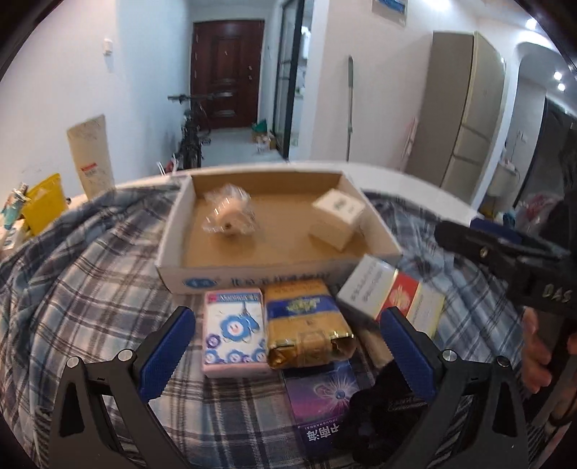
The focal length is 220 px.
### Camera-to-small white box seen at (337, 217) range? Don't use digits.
two hundred thirty-nine millimetres

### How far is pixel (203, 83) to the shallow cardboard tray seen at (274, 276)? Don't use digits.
four thousand one hundred nine millimetres

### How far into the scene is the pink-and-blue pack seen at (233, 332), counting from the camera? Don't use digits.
one hundred fifty millimetres

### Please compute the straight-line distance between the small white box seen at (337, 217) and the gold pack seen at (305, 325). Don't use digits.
one hundred forty millimetres

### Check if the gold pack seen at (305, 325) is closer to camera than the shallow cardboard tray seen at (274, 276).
yes

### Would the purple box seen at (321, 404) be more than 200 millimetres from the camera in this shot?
no

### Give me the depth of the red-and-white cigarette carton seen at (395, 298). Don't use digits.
one hundred fifty-nine millimetres

